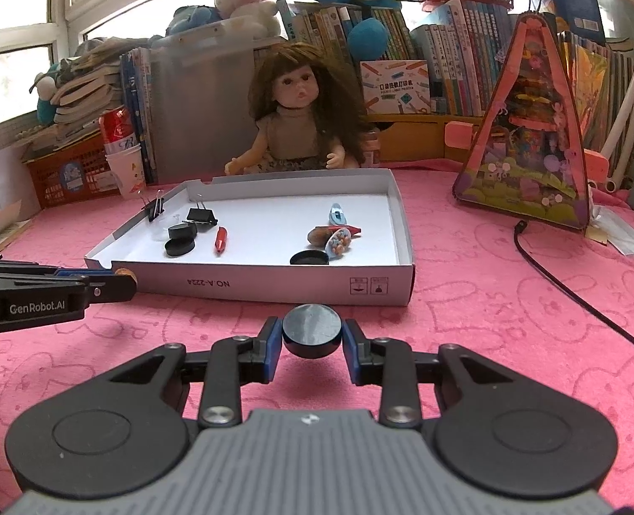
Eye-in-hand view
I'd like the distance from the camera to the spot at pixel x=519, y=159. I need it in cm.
30.2 centimetres
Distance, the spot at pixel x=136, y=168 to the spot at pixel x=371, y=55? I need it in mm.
484 millimetres
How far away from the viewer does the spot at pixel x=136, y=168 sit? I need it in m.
0.519 metres
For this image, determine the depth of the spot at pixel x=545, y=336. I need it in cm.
17.3 centimetres
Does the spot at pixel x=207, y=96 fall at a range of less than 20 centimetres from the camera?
no
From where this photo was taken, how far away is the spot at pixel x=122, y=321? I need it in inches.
8.8 inches
